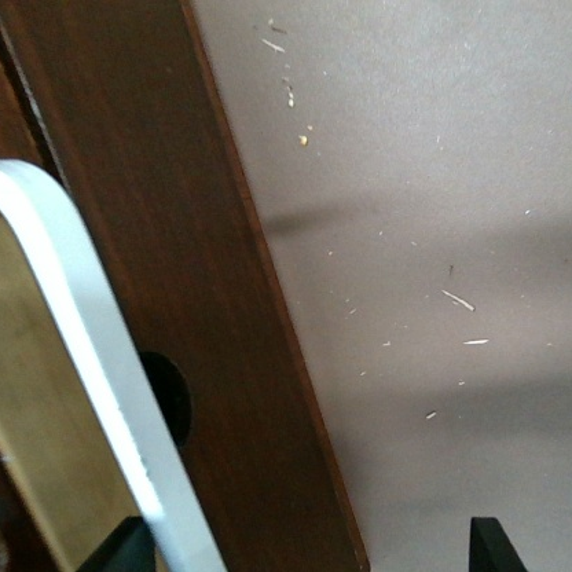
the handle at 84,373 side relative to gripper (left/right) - left
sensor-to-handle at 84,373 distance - 13 centimetres
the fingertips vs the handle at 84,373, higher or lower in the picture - lower
